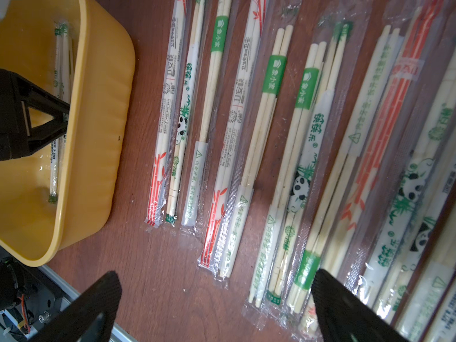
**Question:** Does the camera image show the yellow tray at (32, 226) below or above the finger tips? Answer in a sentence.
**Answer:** The yellow tray at (32, 226) appears above the finger tips in the camera image.

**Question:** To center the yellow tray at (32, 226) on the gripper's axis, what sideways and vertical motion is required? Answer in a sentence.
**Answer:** The alignment correction needed for the yellow tray at (32, 226) in the end effector's frame is 21.9 cm to the left and 6.6 cm down.

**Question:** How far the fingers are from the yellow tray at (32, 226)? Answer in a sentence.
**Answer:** Measured from the fingertips, the yellow tray at (32, 226) is 25.4 cm away.

